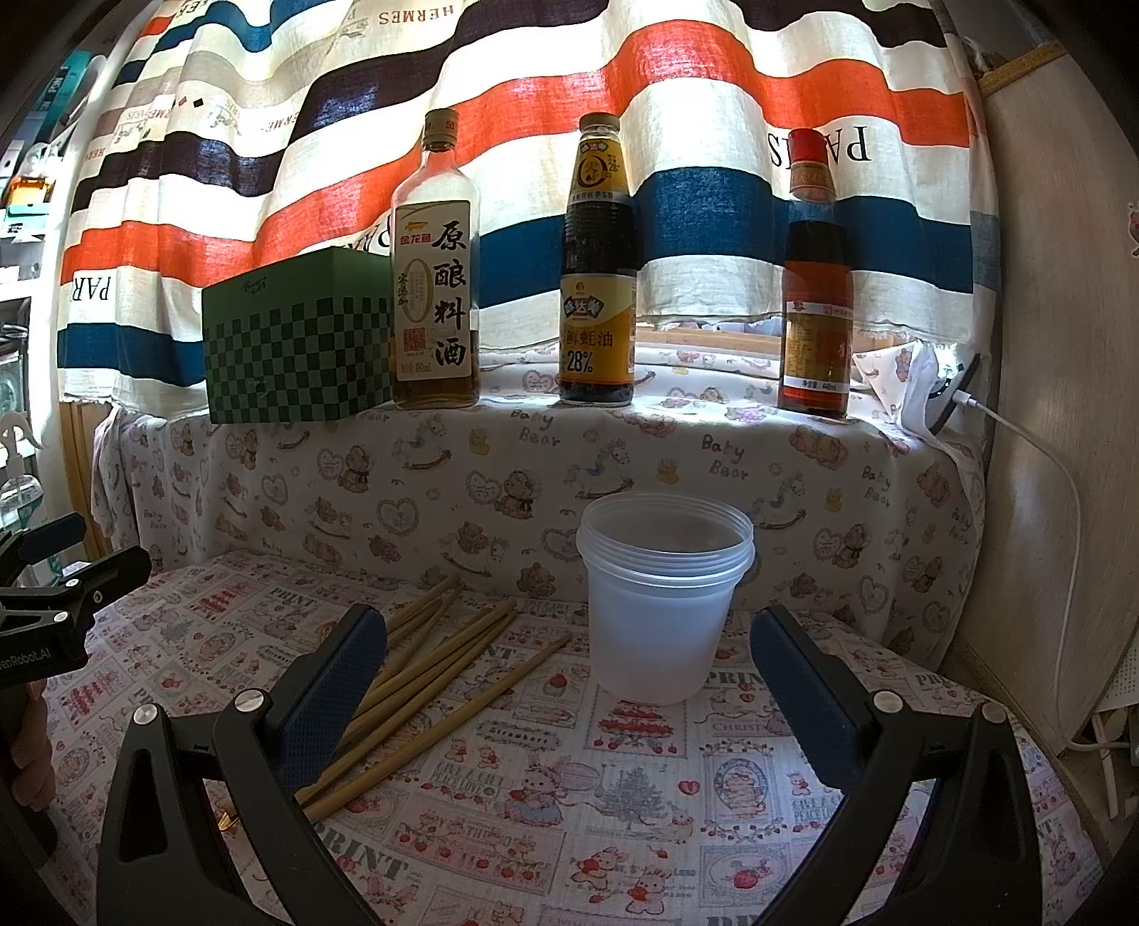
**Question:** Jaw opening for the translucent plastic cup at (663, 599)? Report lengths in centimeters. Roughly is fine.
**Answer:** ~8 centimeters

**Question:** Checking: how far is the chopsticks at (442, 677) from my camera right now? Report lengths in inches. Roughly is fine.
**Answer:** ~9 inches

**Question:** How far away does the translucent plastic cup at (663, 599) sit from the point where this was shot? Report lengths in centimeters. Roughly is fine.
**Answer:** ~20 centimeters

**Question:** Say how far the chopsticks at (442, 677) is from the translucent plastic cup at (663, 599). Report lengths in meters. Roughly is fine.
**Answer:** ~0.14 meters

